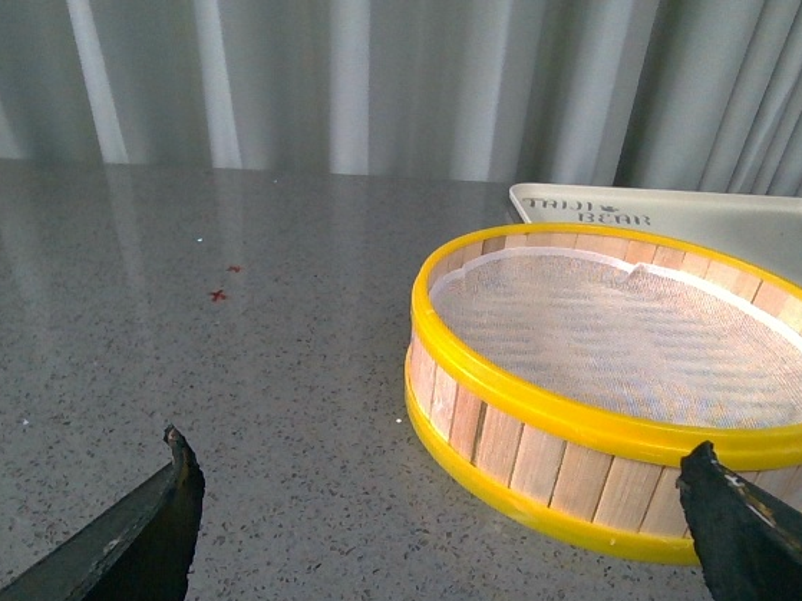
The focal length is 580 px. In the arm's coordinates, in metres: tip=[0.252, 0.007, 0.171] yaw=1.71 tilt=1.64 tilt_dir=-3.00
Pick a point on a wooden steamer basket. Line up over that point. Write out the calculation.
Wooden steamer basket: pixel (581, 472)
Going straight down, the gripper lands: below the picture
Gap right in the picture ≈ 0.069 m
Gap up in the picture ≈ 0.094 m
Picture right, in the arm's axes = (cos(yaw), sin(yaw)) = (cos(1.71), sin(1.71)) = (-0.139, 0.990)
Picture up, in the arm's axes = (-sin(yaw), cos(yaw)) = (-0.990, -0.139)
Move = gap right * picture right + gap up * picture up = 0.069 * (-0.139, 0.990) + 0.094 * (-0.990, -0.139) = (-0.103, 0.055) m
Target = tip + move = (0.252, 0.007) + (-0.103, 0.055) = (0.149, 0.062) m
Length of the move = sqrt((-0.103)^2 + 0.055^2) = 0.117 m
Lined up before the move (within 0.02 m)? 0.117 >= 0.02, so no
